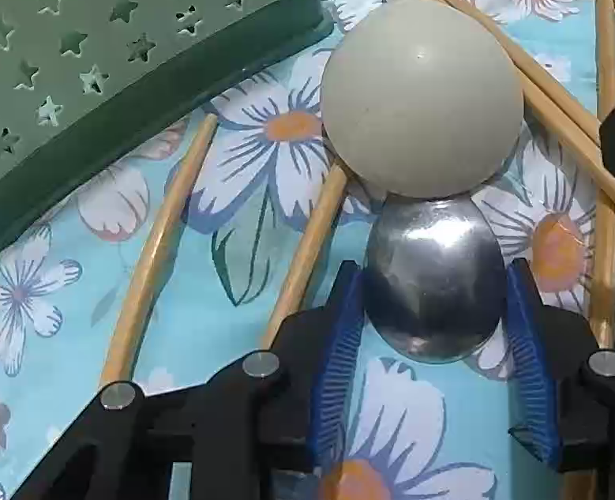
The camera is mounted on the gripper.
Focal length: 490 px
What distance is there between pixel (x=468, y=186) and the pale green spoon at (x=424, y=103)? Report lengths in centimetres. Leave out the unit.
2.6
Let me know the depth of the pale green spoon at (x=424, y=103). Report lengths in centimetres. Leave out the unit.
11.1
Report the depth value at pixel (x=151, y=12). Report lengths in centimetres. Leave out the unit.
13.4
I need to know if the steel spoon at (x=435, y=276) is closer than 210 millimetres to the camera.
Yes.
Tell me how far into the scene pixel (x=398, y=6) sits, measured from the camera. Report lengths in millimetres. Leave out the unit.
120
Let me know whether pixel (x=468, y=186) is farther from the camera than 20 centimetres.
No.
